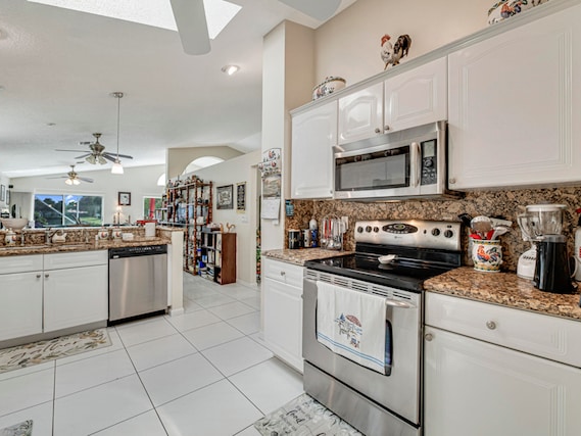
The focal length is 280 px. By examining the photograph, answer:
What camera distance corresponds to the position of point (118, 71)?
121 inches

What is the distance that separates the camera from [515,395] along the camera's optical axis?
1113 millimetres

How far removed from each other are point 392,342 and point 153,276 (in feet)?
9.25

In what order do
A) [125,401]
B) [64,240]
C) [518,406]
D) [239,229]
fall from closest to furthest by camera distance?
[518,406], [125,401], [64,240], [239,229]

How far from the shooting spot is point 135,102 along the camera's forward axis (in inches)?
156

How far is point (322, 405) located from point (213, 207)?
15.9 feet

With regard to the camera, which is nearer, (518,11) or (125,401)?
(518,11)

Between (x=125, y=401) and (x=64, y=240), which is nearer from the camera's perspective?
(x=125, y=401)

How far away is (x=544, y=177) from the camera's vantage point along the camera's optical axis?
4.23 ft

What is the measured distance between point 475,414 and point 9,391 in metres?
2.88

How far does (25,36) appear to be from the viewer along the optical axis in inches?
92.1

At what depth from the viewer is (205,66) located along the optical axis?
3131 mm

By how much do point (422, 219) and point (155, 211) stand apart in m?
10.2

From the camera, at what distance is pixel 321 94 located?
235cm

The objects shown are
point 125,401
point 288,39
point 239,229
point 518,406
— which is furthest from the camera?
point 239,229

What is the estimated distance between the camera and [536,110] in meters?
1.30

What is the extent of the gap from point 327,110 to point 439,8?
3.22 ft

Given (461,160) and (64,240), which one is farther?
(64,240)

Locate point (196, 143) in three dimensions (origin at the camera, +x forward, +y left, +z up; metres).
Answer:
(6.84, 2.32, 1.84)

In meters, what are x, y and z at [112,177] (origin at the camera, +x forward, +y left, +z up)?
(10.00, 6.44, 1.48)

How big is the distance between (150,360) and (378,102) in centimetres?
273

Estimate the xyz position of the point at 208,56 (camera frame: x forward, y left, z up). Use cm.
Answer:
(294, 87, 170)

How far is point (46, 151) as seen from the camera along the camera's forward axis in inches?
244
